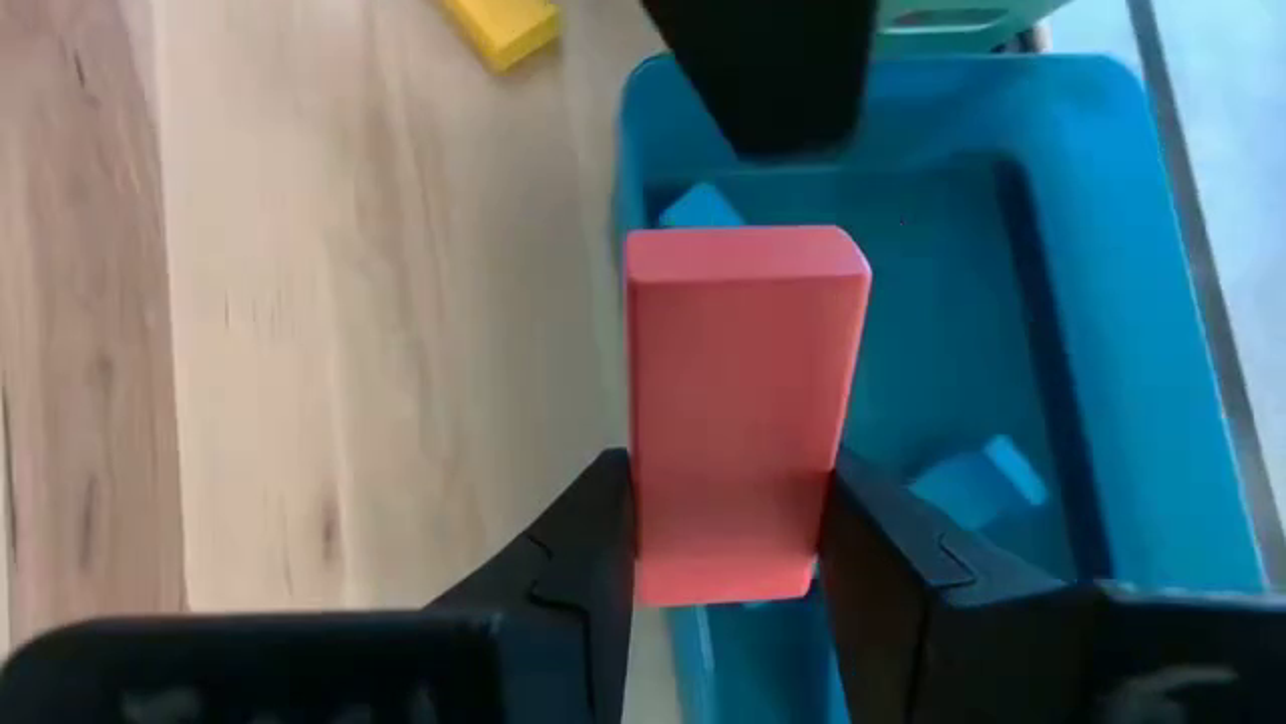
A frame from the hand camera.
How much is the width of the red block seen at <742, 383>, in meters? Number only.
0.03

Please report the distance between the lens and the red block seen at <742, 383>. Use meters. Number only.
0.08

